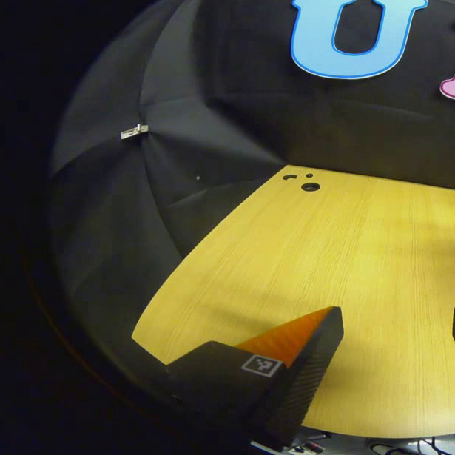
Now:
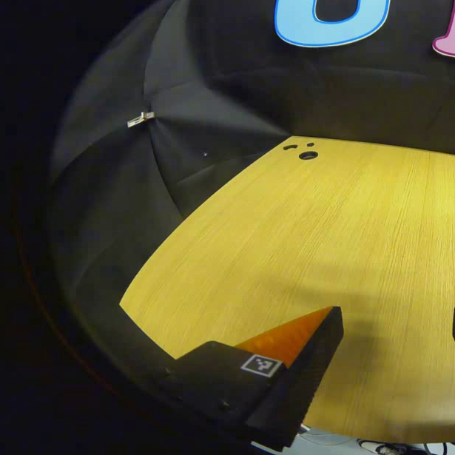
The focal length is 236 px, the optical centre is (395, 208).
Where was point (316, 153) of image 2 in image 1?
[317, 185]
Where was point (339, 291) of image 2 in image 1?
[380, 313]
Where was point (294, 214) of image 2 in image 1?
[315, 244]
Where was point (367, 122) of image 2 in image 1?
[369, 155]
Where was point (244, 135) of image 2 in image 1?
[240, 160]
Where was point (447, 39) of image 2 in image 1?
[453, 82]
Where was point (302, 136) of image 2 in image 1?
[299, 166]
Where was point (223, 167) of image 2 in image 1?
[217, 191]
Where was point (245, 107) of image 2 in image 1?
[246, 131]
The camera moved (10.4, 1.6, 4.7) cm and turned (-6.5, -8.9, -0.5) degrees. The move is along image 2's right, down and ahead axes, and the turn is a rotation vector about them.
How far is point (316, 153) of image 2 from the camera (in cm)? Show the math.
Match in image 1: (317, 185)
Lens distortion: too large to triangulate
Depth by eye ≈ 64.2 cm
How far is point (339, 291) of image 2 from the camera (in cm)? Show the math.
Match in image 1: (380, 313)
Lens distortion: too large to triangulate
Depth by eye ≈ 29.6 cm
